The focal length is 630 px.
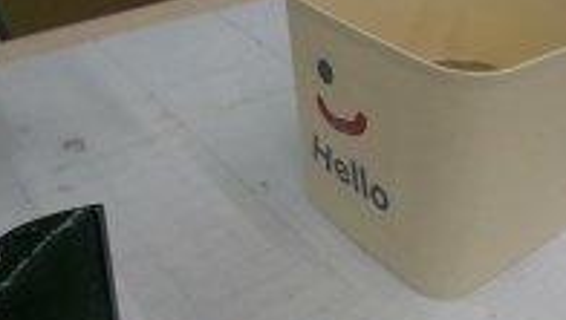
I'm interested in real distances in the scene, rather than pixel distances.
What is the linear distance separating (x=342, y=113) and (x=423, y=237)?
0.08m

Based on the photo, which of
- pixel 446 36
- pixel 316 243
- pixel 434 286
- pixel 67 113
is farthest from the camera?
pixel 67 113

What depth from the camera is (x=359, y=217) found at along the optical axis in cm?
36.6

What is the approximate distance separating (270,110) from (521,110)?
0.886 ft

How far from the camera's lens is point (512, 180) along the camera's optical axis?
30.1cm

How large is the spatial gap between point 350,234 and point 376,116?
10.0cm

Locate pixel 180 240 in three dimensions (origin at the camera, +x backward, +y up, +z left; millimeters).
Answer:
(-392, -50, 62)

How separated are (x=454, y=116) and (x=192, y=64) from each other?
37.2 centimetres

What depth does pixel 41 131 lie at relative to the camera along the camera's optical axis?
51.2 centimetres

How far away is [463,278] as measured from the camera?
1.078 ft

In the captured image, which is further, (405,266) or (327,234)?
(327,234)

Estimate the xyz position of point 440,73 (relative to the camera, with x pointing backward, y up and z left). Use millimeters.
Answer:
(-259, 36, -66)

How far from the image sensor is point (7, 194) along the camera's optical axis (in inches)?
17.50

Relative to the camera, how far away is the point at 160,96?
0.55m

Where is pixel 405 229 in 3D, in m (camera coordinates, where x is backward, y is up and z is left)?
(-0.328, -0.037, -0.066)

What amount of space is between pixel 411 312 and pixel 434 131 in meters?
0.11

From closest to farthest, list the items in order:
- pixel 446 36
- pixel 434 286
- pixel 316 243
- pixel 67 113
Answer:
1. pixel 434 286
2. pixel 316 243
3. pixel 446 36
4. pixel 67 113

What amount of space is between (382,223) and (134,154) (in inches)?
8.40

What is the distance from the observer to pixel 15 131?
20.24 inches

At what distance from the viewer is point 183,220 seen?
1.342 ft

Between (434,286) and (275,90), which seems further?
(275,90)

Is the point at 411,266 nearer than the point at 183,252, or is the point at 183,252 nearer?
the point at 411,266

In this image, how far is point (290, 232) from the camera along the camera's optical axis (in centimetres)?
39.1
